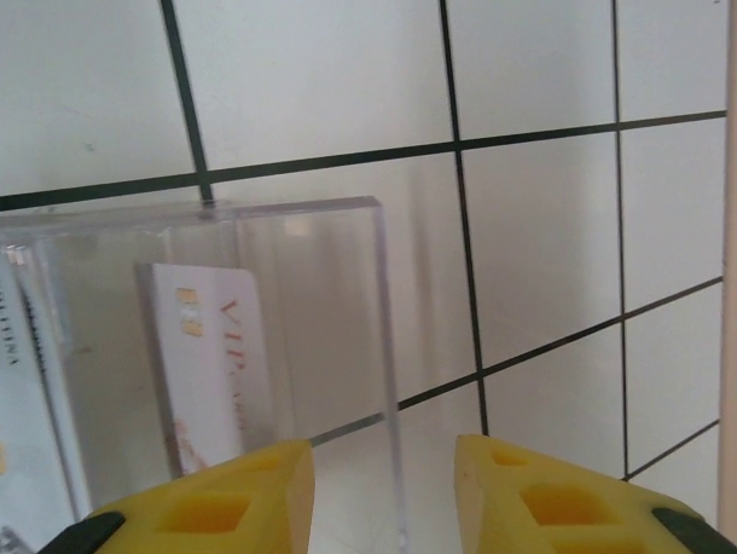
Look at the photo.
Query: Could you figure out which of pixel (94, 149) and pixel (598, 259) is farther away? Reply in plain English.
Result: It would be pixel (598, 259).
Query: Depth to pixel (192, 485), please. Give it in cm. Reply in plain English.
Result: 7.1 cm or so.
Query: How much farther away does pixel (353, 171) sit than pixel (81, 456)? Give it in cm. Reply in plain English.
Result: My estimate is 7.5 cm.
